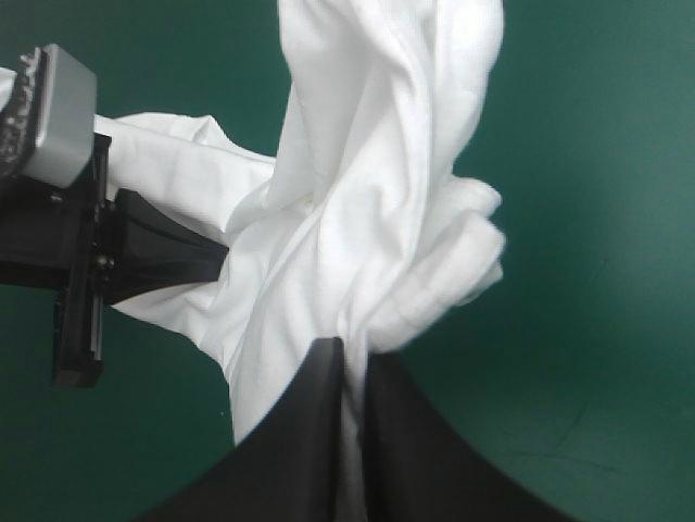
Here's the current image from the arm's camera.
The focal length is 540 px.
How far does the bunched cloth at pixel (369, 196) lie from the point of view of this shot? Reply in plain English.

Somewhere near 129 mm.

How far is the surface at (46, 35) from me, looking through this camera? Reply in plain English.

523 mm from the camera.

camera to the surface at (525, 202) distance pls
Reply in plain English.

The camera is 266 mm from the surface at (525, 202).

